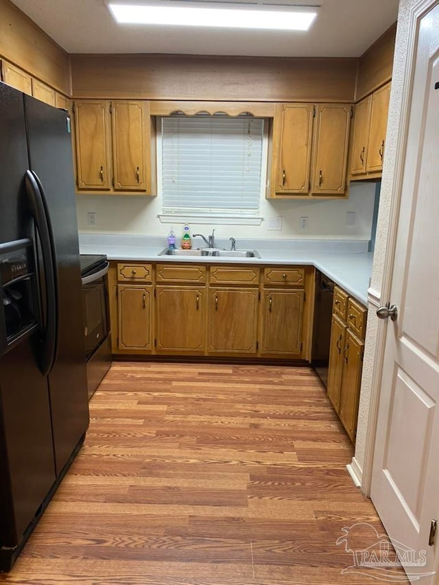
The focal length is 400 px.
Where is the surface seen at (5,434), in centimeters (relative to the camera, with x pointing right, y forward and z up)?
(-75, 143, -50)

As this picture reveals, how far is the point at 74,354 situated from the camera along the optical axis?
207cm

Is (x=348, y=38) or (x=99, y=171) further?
(x=99, y=171)

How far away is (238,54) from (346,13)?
3.20ft

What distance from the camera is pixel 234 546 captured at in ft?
5.42

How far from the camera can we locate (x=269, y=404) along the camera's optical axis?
9.16ft

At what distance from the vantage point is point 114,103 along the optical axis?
3.32m

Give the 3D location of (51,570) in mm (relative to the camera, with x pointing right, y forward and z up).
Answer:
(-637, 1529, -1053)

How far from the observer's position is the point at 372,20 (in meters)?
2.56

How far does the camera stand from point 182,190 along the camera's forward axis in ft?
12.4

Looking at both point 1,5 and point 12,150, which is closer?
point 12,150

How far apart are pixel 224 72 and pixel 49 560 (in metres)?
3.37

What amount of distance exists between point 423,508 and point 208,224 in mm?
2907

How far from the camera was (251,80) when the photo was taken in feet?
10.8

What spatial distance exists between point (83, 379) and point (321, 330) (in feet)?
5.61

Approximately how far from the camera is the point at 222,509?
185 centimetres

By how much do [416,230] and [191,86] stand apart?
250 cm

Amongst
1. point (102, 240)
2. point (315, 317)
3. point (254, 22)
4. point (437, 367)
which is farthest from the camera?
point (102, 240)

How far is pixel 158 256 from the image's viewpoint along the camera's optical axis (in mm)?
3297

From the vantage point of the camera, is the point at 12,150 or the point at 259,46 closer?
the point at 12,150

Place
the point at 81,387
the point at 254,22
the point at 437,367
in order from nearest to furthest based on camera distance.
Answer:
the point at 437,367 < the point at 81,387 < the point at 254,22

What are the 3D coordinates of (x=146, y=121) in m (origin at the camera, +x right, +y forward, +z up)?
(-0.60, 3.35, 1.41)

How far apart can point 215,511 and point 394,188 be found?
161 centimetres
